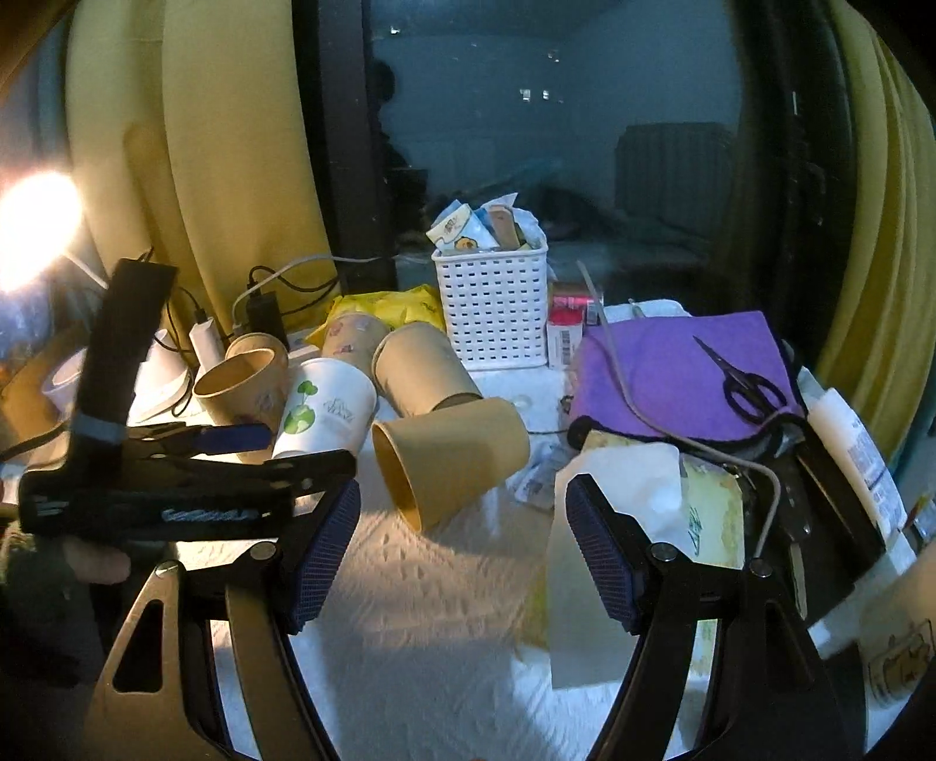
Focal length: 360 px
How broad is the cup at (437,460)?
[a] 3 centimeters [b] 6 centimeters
b
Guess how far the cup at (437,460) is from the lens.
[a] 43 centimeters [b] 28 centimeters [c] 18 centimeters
c
